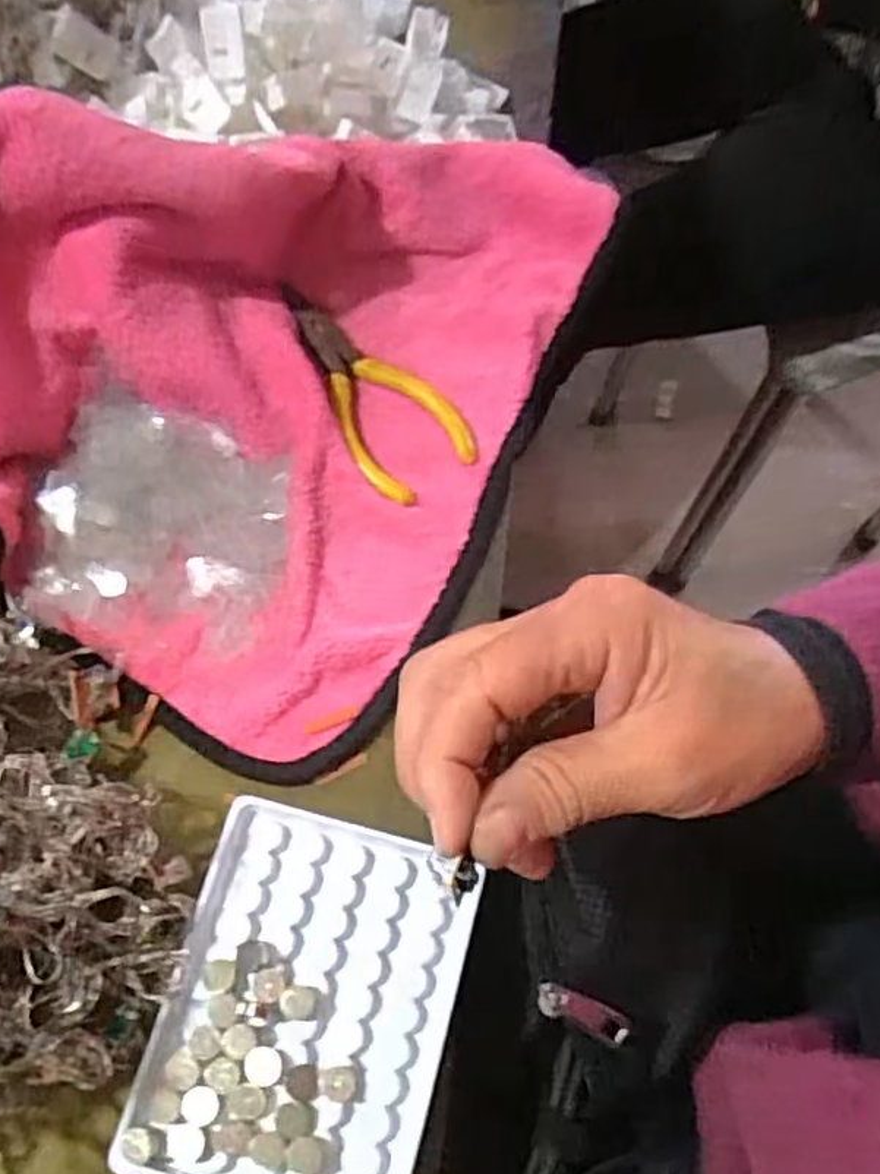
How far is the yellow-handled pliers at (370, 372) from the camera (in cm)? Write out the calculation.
Edges: (285, 301), (416, 497)
Physical span across the view ≈ 10.5 cm
Span in pixels = √((416 − 285)² + (497 − 301)²) = 236 px
Focal length ≈ 900 px
Depth = focal length × physical span ÷ span in pixels = 900 × 10.5 ÷ 236 = 40.0 cm
